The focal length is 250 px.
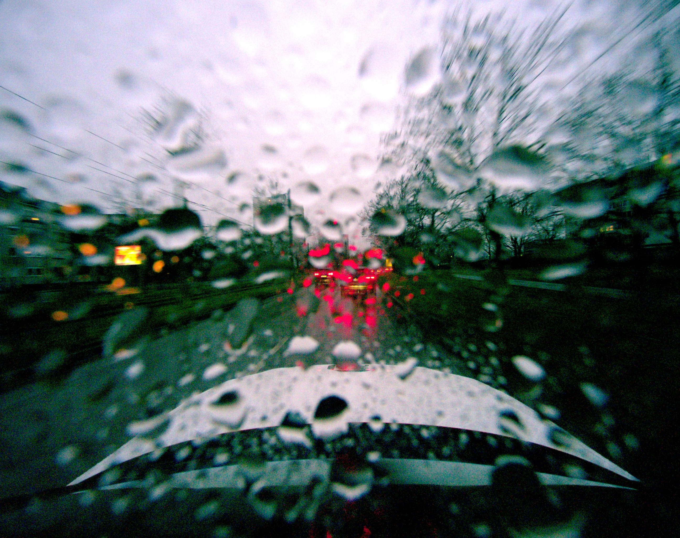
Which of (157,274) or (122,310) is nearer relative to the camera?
(122,310)

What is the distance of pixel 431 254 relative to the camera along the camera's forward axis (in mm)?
19821

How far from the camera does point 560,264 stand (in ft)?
117

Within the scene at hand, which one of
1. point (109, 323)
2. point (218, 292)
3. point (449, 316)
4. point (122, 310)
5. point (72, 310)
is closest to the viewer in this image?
point (449, 316)

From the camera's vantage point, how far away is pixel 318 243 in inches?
1515

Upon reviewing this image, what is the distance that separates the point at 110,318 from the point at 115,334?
3747mm

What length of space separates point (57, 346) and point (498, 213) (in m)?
13.0

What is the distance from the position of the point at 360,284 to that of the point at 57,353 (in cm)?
987

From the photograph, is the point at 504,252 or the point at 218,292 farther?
the point at 218,292

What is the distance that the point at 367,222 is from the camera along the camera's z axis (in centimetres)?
2954

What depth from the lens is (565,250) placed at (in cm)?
3541

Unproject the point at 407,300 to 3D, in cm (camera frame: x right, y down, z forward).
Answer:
(252, 133, 1025)

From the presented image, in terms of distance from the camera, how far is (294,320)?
7.53m

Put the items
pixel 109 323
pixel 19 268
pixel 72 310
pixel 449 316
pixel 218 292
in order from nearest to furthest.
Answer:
pixel 449 316 → pixel 109 323 → pixel 72 310 → pixel 218 292 → pixel 19 268

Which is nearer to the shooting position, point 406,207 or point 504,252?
point 504,252

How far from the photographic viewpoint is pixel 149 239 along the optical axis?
137 ft

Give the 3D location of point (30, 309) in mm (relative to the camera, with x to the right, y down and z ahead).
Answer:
(-13968, 1851, 11324)

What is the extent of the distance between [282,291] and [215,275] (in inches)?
1685

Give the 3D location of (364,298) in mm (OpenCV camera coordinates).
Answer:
(972, 1480, 12352)

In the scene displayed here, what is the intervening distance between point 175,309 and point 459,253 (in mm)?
77943

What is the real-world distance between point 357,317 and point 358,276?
1987 mm

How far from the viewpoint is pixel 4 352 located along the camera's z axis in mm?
4364

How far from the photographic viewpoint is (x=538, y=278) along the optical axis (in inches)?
769
